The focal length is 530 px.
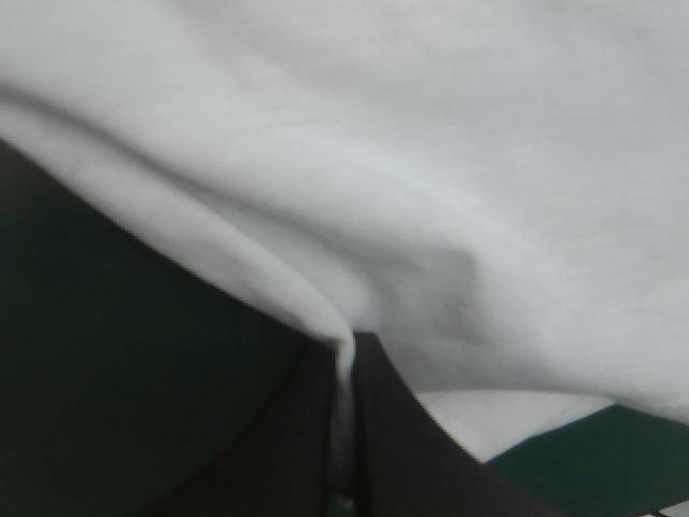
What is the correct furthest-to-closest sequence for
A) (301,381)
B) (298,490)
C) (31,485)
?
(31,485), (301,381), (298,490)

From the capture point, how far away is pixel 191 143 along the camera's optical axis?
8.9 cm

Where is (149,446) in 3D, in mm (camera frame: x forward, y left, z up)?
(121, 43, -49)

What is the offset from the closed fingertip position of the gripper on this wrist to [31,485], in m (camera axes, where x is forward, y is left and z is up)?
(0.003, 0.072, -0.026)

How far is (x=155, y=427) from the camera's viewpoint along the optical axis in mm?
119

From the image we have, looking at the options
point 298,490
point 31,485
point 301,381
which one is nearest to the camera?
point 298,490

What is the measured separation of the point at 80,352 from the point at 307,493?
0.07m

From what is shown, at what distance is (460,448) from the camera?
0.242 feet

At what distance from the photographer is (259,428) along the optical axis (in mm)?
79

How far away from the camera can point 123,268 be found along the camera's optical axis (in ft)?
0.33

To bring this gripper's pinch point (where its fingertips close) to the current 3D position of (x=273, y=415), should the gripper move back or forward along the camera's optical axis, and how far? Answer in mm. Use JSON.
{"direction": "back", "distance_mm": 37}

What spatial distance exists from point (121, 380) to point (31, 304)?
2.4 centimetres

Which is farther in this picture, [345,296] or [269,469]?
[345,296]

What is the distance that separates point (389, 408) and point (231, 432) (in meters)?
0.05

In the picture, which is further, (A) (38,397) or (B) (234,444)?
(A) (38,397)

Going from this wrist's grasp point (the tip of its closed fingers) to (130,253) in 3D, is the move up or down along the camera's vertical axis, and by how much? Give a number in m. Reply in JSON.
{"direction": "up", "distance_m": 0.027}

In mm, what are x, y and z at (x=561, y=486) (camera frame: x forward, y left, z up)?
(147, -60, -69)

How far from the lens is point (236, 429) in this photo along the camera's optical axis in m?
0.12

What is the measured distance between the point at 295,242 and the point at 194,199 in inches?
0.83

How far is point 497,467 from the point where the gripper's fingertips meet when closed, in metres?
0.05

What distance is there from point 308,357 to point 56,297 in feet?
0.16

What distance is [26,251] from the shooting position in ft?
0.32

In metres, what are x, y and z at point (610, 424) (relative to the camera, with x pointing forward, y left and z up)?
(0.139, -0.070, -0.050)

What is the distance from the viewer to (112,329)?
0.11m

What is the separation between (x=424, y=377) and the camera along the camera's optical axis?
122mm

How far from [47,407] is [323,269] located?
65 millimetres

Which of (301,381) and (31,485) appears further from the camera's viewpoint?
(31,485)
